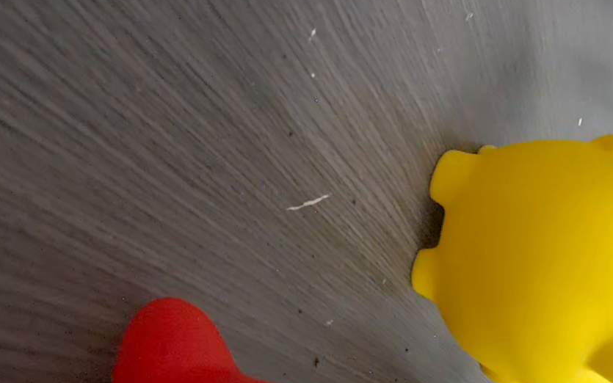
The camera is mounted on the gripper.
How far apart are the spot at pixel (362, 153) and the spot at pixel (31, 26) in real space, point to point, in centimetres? 13.5
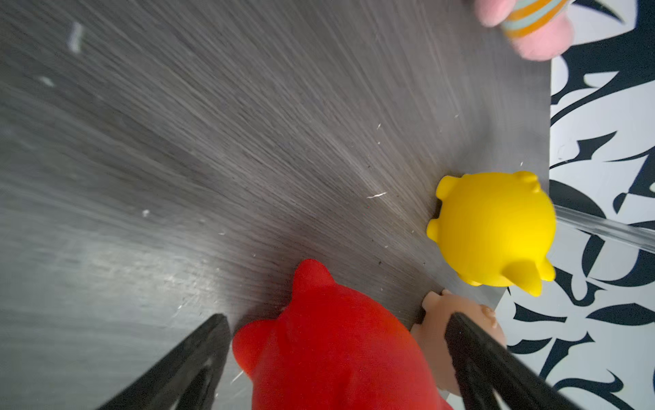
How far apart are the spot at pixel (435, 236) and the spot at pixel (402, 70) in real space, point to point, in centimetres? 17.6
